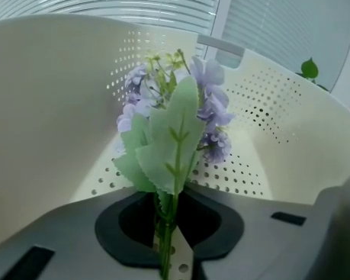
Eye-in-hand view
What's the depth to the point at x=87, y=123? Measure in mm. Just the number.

90

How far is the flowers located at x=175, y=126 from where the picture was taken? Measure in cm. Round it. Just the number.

8

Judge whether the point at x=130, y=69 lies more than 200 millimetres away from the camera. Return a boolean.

False

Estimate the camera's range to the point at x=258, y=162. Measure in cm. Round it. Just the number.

17

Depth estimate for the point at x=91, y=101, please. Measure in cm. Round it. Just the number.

9

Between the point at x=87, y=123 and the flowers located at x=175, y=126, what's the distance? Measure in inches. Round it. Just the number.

3

